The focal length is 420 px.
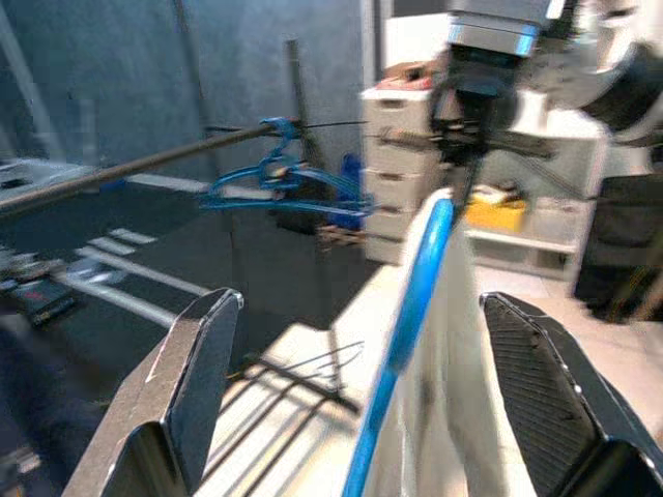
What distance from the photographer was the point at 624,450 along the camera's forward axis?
63 mm

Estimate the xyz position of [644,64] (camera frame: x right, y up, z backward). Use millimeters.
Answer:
(219, 129, -298)

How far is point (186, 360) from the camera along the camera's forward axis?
0.245 ft

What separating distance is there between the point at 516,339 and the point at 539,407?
1.6cm

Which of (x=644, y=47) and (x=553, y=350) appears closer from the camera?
(x=553, y=350)

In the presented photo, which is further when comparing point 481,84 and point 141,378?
point 481,84

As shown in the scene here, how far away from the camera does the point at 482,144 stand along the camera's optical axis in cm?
26.3

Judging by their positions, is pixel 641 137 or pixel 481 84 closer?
pixel 481 84

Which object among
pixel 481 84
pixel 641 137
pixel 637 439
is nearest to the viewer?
pixel 637 439

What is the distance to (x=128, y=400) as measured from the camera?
0.070m

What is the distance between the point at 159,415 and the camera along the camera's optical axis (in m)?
0.065

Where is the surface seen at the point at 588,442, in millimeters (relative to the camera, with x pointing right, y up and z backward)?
(39, -30, -65)

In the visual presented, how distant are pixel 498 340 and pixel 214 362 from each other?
0.066m

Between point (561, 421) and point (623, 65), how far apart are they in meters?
0.323

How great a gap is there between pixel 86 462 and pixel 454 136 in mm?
252

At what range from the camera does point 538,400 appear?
8.0 centimetres

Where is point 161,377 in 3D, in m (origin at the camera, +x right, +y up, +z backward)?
(-0.030, -0.022, -0.072)

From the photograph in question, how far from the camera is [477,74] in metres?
0.243

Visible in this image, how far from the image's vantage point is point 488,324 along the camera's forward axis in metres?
0.110

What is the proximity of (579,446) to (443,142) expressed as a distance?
228mm

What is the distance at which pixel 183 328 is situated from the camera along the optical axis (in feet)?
0.277

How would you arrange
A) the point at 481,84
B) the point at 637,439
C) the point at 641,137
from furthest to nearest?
the point at 641,137, the point at 481,84, the point at 637,439
